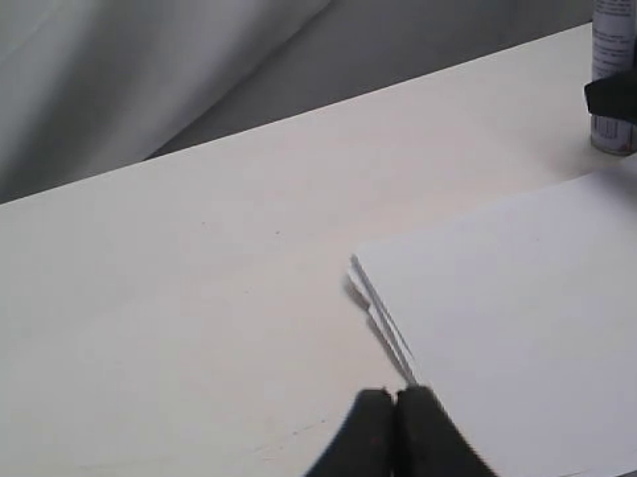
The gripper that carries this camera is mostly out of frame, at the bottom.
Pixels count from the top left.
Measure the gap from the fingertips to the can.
16.5 inches

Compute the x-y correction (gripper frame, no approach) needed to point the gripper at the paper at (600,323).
4.4 inches to the right; 2.8 inches down

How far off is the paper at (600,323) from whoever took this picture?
13.9 inches

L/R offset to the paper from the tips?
4.4 inches to the right

